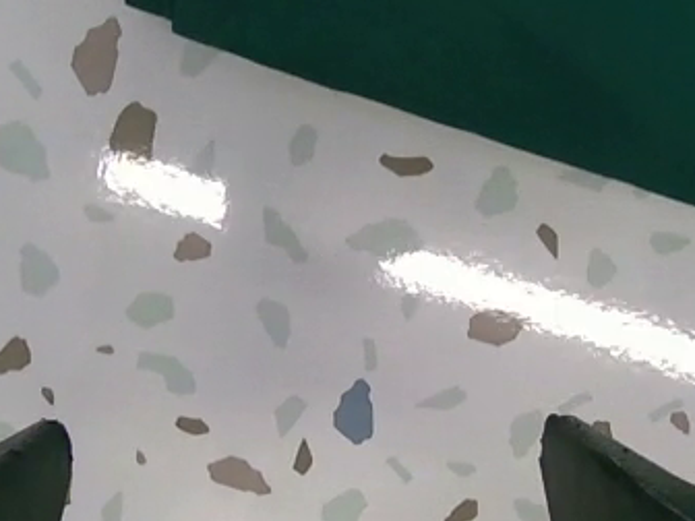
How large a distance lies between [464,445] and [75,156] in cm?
14.2

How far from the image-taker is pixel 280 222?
22.7 centimetres

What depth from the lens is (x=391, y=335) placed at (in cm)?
23.6

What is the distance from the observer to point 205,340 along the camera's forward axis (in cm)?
24.0

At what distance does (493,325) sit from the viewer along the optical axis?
0.234 metres

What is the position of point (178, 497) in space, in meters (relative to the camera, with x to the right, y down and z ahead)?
(-0.055, 0.077, 0.258)

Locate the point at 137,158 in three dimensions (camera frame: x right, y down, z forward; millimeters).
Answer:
(-58, -28, 224)

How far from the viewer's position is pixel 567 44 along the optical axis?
20.8cm

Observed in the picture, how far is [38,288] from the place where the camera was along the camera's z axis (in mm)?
237

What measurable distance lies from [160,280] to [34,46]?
0.071 metres

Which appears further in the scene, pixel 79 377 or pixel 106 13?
pixel 79 377

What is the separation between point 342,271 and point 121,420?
86mm

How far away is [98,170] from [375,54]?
0.272ft

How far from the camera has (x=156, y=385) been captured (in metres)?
0.245

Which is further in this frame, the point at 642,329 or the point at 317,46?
the point at 642,329

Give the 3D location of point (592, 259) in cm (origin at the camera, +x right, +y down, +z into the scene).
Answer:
(6.9, 0.0, 22.6)

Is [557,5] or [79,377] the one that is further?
[79,377]

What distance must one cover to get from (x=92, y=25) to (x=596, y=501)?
17.2 cm

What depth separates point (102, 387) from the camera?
9.71 inches

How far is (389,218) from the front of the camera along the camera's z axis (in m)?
0.226

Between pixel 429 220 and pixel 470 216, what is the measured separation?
0.011 meters
